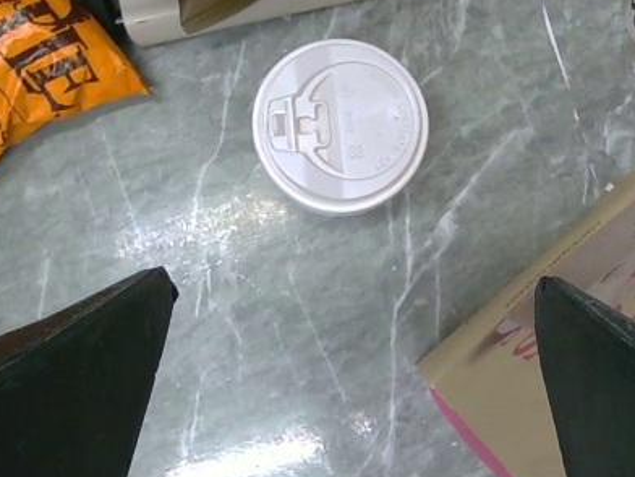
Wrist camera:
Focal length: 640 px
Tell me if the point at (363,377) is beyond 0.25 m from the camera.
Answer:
yep
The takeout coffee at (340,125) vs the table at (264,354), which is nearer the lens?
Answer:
takeout coffee
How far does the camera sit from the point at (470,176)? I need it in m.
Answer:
0.432
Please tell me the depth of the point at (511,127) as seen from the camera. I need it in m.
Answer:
0.433
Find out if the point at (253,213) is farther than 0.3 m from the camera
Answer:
yep
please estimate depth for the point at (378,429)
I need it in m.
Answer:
0.430
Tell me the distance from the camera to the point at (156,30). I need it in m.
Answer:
0.410
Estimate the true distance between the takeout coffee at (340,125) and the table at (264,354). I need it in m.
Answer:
0.182
